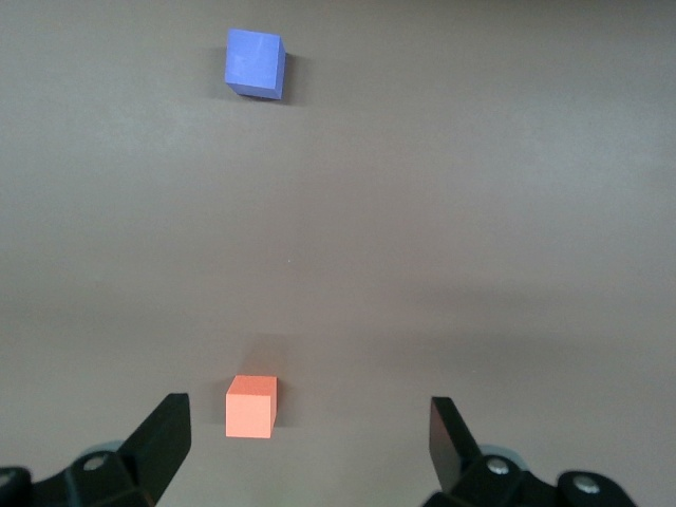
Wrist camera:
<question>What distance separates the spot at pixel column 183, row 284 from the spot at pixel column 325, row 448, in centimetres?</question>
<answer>32.7 cm.</answer>
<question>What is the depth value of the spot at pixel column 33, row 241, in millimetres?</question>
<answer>556 mm.</answer>
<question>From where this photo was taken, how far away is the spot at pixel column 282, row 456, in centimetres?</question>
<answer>62.5 cm.</answer>
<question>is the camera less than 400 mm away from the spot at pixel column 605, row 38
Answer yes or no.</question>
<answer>No.</answer>
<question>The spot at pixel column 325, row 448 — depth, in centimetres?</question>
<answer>62.4 cm.</answer>
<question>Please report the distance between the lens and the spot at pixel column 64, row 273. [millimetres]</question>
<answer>565 mm.</answer>
